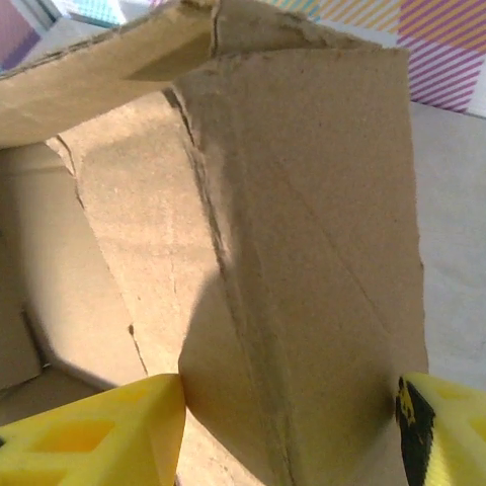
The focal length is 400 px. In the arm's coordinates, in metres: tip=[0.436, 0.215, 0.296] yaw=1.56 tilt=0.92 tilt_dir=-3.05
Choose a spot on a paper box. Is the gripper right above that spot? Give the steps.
Paper box: pixel (293, 323)
Spot straight below the gripper: (289, 394)
Error right in the picture: about 0.005 m
Error up in the picture: about 0.009 m
Picture right, in the arm's axes = (cos(yaw), sin(yaw)) = (cos(1.56), sin(1.56)) = (0.011, 1.000)
Picture up, in the arm's axes = (-sin(yaw), cos(yaw)) = (-1.000, 0.011)
Move = error right * picture right + error up * picture up = 0.005 * (0.011, 1.000) + 0.009 * (-1.000, 0.011) = (-0.009, 0.005) m
New position = tip + move = (0.436, 0.215) + (-0.009, 0.005) = (0.427, 0.220) m
Length of the move = sqrt((-0.009)^2 + 0.005^2) = 0.010 m
Lined up (within 0.02 m)? 0.010 < 0.02, so yes
